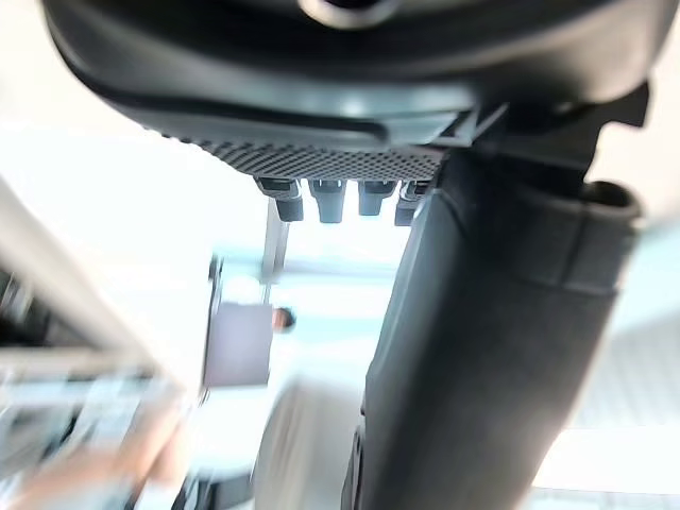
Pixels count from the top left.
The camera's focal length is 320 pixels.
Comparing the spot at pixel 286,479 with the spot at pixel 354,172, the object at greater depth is the spot at pixel 286,479.
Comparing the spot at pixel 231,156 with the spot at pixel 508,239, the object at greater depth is the spot at pixel 231,156.
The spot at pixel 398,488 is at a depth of 6.7 centimeters.
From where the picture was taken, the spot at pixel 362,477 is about 7.6 centimeters away.
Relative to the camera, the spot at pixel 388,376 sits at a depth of 6.8 centimeters.
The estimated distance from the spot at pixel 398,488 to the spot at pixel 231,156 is 8.5 centimeters.
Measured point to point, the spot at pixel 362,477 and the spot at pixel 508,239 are 6.5 centimeters apart.
